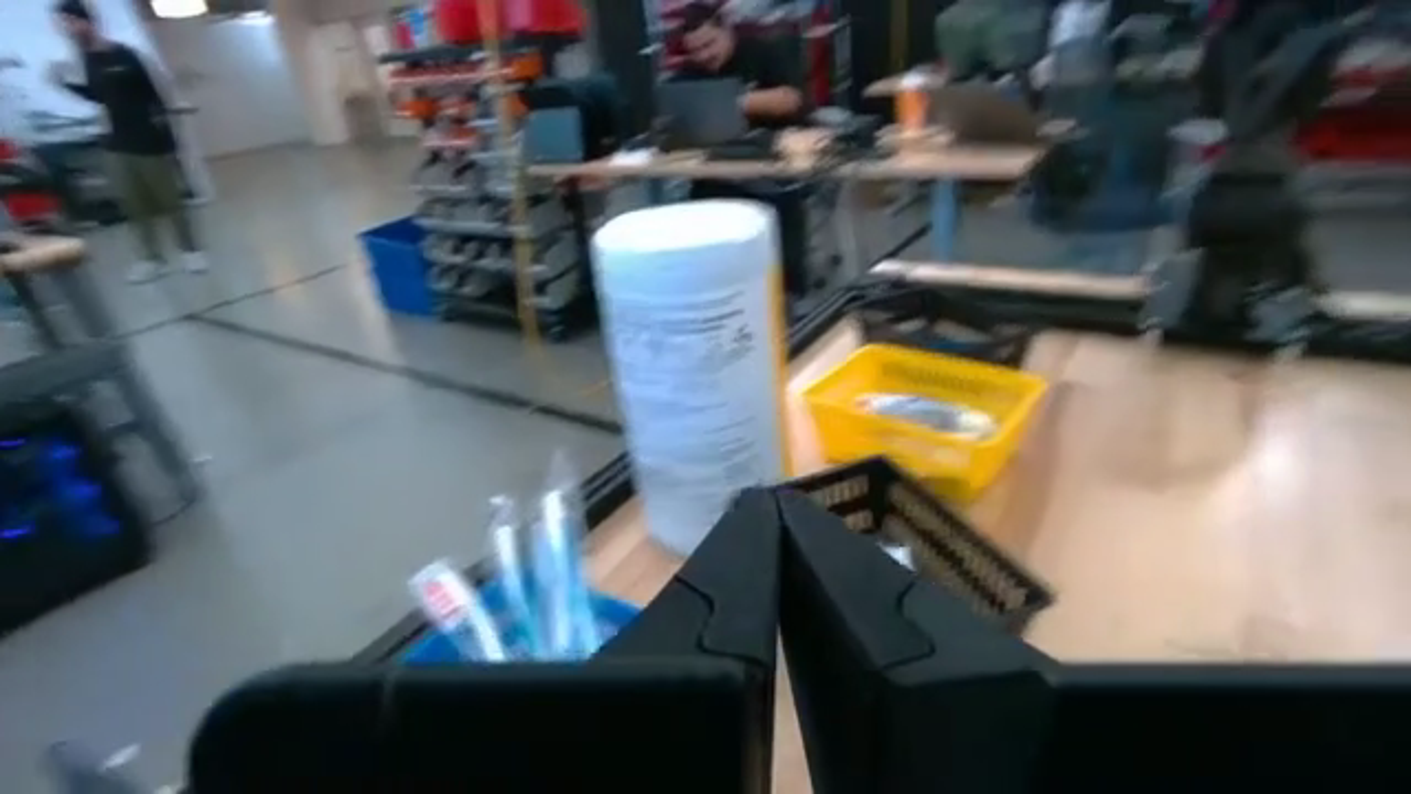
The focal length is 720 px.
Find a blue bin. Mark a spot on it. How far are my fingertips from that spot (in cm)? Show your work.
Where the fingertips would meet: at (777, 528), depth ≈ 11.0 cm
Blue bin: at (393, 239), depth ≈ 368.3 cm
Ahead = object depth - fingertip depth = 368.3 - 11.0 = 357.3 cm
Right of the fingertips ≈ -165.8 cm
Down from the fingertips ≈ -87.1 cm
Straight-line distance = sqrt(ahead^2 + right^2 + down^2) = sqrt(357.3^2 + (-165.8)^2 + (-87.1)^2) = 403.4 cm
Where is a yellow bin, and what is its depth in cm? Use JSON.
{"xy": [953, 459], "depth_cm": 47.3}
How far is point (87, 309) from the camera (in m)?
2.829
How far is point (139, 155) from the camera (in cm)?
389.1
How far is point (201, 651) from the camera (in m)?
1.662
